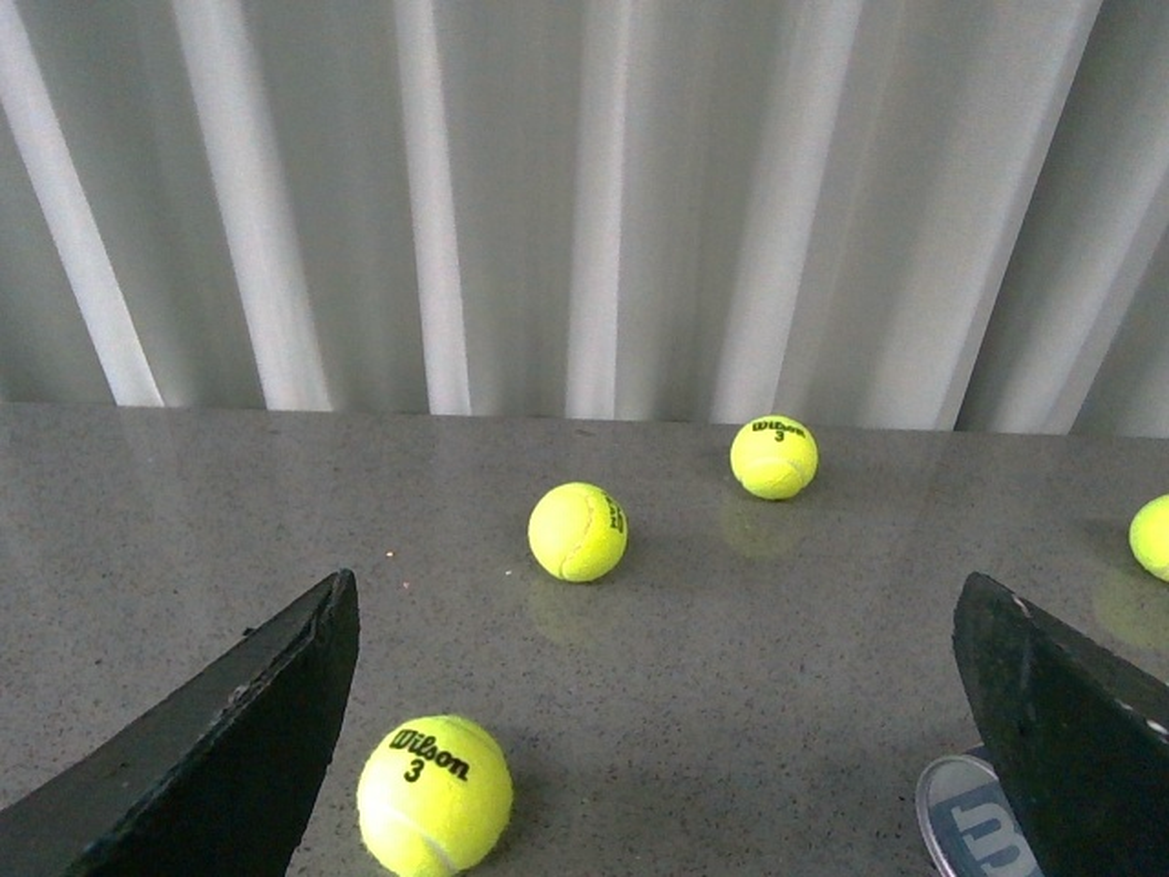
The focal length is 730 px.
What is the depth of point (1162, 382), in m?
0.716
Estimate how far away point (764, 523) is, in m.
0.582
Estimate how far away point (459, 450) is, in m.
0.652
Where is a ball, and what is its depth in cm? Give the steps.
Location: (435, 781)
Opposite edges: (357, 796), (512, 796)
Size in pixels = 512 − 357 = 155 px
True size ≈ 6.8 cm
Depth = focal length × true size ÷ size in pixels = 730 × 6.8 ÷ 155 = 32.0 cm
